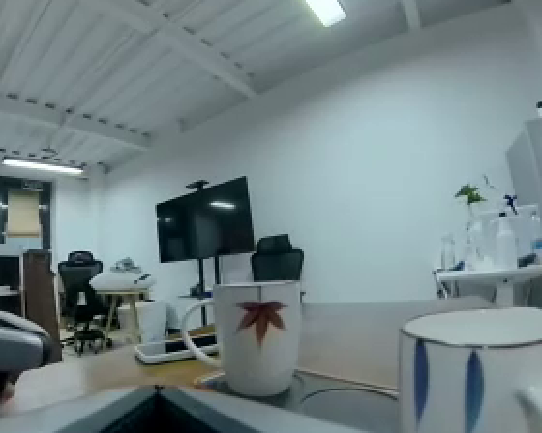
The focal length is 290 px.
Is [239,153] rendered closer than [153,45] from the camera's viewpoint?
No

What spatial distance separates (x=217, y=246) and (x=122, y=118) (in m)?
2.22

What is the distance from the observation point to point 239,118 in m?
3.39

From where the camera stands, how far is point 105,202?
14.771ft

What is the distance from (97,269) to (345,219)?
2.56m

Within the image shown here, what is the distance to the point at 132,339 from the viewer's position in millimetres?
2838

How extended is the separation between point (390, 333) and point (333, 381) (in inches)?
11.10

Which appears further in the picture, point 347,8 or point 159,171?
point 159,171

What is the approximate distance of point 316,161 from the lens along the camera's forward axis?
114.72 inches

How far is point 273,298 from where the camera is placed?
0.762ft

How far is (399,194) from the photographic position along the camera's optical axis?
2546 mm

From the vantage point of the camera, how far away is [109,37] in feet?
7.00

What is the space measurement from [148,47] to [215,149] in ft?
4.60

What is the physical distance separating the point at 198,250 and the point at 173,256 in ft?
1.35

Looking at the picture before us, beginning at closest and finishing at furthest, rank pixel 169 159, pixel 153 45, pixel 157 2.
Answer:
pixel 157 2 → pixel 153 45 → pixel 169 159

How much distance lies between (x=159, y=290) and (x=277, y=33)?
3.28 metres

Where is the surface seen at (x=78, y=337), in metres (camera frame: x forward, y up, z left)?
(2.575, -1.373, 2.069)

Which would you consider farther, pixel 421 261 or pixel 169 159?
pixel 169 159

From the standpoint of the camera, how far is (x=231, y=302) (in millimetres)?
234

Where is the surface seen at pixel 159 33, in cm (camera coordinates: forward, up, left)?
(209.1, 152.7, 79.4)

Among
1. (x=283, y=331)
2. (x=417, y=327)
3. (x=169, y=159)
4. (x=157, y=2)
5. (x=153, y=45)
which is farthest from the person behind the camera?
(x=169, y=159)

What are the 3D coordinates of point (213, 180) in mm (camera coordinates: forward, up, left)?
(3411, 428, 650)

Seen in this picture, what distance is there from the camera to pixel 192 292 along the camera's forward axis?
3141 millimetres
